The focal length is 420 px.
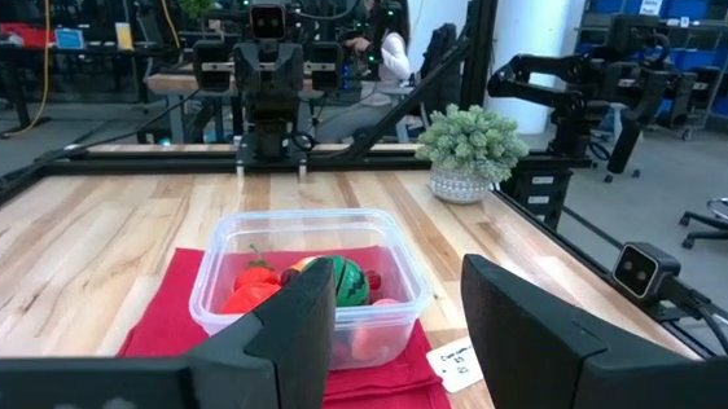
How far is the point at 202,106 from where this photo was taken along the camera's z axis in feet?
8.46

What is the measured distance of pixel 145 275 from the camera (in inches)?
16.93

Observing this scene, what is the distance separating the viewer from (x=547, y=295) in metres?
0.08

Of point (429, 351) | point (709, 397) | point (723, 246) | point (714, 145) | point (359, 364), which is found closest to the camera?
point (709, 397)

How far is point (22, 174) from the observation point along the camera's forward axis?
2.057 feet

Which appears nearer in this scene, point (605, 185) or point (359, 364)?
point (359, 364)

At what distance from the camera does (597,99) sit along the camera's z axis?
805 millimetres

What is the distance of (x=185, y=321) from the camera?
0.35m

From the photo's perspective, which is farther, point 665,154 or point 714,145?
point 714,145

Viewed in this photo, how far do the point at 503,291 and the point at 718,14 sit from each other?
575.4 cm

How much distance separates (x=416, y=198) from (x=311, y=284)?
1.959 ft

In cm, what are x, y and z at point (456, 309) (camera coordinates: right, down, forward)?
(8.9, 10.2, 40.8)

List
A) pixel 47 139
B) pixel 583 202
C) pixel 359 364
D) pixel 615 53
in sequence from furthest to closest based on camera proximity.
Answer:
pixel 47 139 → pixel 583 202 → pixel 615 53 → pixel 359 364

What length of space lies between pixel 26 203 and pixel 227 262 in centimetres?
40.6

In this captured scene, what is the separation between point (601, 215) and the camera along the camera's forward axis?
2891 mm

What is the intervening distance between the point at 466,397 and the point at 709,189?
4240 millimetres

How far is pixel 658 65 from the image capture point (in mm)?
768

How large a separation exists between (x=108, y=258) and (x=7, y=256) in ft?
0.35

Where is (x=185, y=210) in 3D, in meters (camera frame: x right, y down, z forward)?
(-0.250, 0.008, 0.582)

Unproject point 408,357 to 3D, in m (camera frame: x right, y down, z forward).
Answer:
(0.035, 0.120, 0.329)

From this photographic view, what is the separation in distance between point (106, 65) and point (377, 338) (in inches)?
184.55

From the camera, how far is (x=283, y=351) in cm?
6.1

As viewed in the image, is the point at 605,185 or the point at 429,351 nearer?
the point at 429,351
